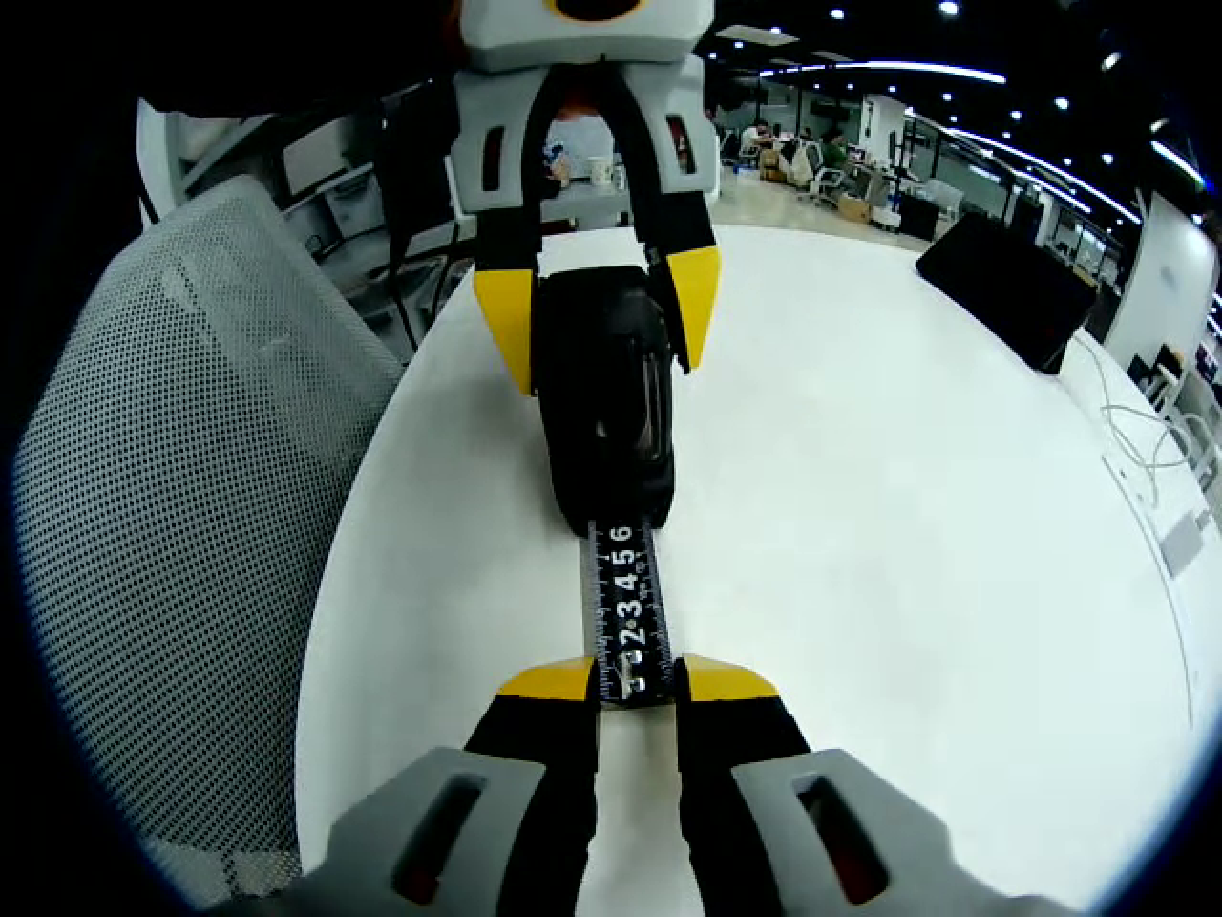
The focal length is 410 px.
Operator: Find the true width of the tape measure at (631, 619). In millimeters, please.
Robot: Probably around 22 millimeters.
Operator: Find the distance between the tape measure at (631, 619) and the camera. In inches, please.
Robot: I'd estimate 4.9 inches.
